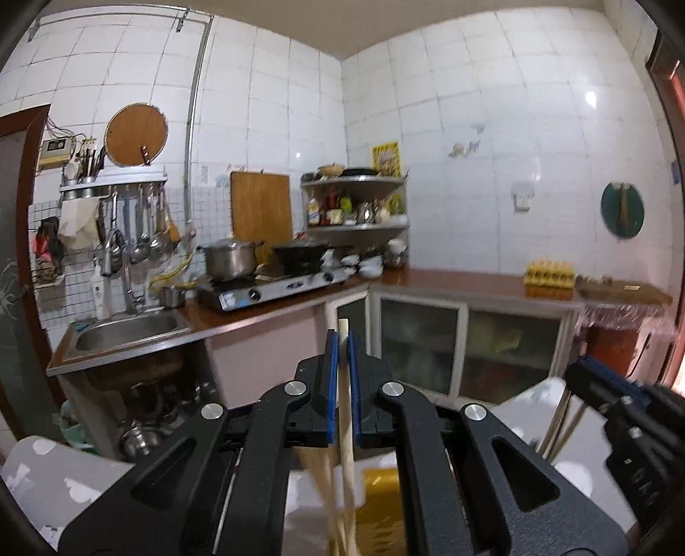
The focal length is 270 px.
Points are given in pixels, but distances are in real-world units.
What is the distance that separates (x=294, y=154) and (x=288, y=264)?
2.872ft

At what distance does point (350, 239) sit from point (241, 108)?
124.0 centimetres

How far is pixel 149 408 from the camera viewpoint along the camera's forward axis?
911 mm

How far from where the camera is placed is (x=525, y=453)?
0.045 m

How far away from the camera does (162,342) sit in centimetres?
68.9

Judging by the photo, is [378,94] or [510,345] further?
[378,94]

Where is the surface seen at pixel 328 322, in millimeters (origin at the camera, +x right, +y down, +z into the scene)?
(-67, 215, 1263)

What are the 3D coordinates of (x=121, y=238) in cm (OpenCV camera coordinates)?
(-97.4, -16.7, 86.5)

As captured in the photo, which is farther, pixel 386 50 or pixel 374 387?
pixel 386 50

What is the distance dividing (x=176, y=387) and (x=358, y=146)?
2.149 metres

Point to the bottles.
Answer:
(337,209)

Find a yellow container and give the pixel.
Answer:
[380,505]

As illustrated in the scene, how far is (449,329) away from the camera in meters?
1.213

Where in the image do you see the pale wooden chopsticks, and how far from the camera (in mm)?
[346, 449], 101 mm

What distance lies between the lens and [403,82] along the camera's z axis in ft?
5.358

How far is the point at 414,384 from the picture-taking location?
1.410m

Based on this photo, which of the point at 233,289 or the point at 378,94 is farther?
the point at 378,94

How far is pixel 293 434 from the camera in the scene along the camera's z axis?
2.56 inches

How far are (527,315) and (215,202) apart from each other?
1.661m

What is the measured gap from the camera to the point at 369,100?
1862 mm
